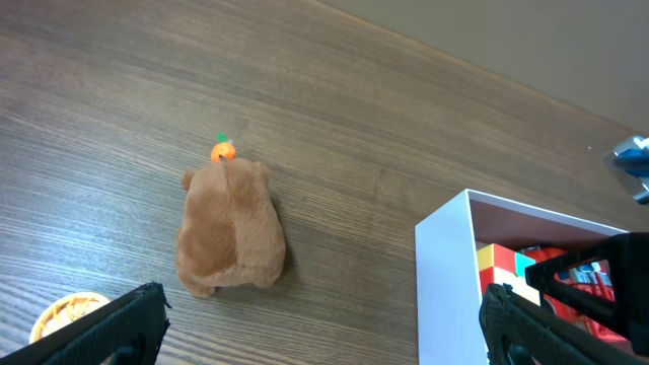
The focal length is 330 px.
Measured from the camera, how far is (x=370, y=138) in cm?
41.1

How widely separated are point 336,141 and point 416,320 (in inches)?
8.33

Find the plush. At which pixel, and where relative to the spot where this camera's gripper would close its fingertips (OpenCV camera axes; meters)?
(228, 228), offset (-0.063, -0.004, 0.124)

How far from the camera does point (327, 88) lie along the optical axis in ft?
1.42

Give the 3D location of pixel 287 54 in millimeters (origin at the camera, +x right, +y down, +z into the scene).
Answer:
(-51, -175, 445)

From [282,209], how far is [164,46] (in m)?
0.25

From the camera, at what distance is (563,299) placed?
0.25 metres

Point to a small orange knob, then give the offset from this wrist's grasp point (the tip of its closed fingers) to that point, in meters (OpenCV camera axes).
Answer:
(224,152), offset (-0.087, -0.061, 0.191)

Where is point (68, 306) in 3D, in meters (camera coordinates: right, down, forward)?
(-0.178, 0.086, 0.226)

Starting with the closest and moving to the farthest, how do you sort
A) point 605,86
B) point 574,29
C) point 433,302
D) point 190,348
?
point 190,348
point 433,302
point 574,29
point 605,86

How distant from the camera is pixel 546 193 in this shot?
0.45 m

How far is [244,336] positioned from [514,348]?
23.4 centimetres

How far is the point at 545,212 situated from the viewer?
1.006ft

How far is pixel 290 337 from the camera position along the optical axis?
0.28 m

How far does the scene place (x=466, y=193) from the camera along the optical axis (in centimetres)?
29.1

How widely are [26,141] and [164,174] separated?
0.12m

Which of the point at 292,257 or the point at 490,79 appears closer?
the point at 292,257

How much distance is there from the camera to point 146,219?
290mm

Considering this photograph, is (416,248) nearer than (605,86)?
Yes
